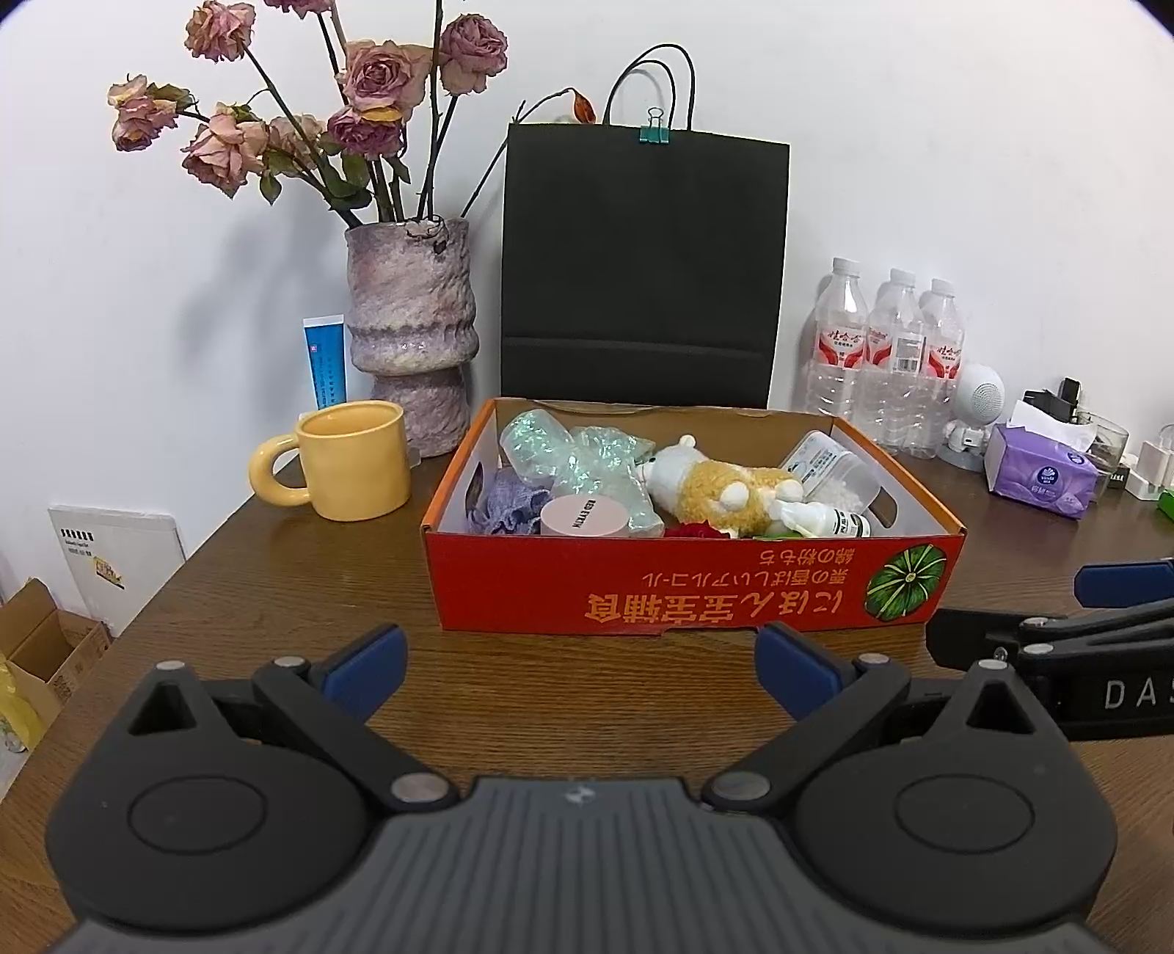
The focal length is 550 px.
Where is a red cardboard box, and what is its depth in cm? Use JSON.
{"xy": [661, 588], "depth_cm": 29.3}
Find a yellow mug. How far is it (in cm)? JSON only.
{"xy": [353, 458], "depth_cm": 40.3}
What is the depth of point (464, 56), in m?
0.319
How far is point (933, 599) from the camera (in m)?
0.303
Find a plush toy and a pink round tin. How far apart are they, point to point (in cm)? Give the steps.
Plush toy: at (723, 487), depth ≈ 36.9 cm
Pink round tin: at (585, 516), depth ≈ 33.6 cm
Offset across the image ≈ 9.7 cm
Depth offset = 36.9 − 33.6 = 3.3 cm
Straight-line distance = √(offset across the image² + depth offset²) = √(9.7² + 3.3²) = 10.2 cm
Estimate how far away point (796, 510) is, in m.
0.358
